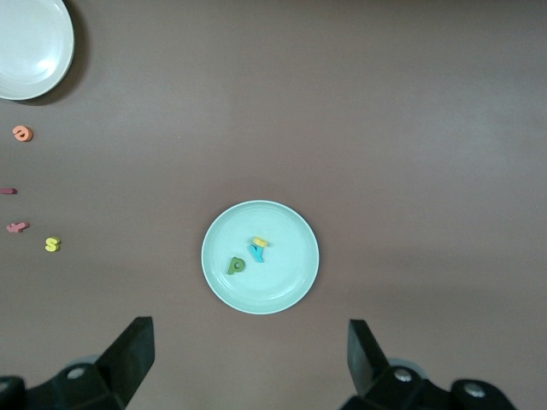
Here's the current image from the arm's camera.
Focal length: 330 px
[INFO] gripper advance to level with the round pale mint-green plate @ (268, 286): 16.1 inches
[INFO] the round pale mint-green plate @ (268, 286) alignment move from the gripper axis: right by 0.1 inches / down by 5.1 inches
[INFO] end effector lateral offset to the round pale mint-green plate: right by 0.1 inches
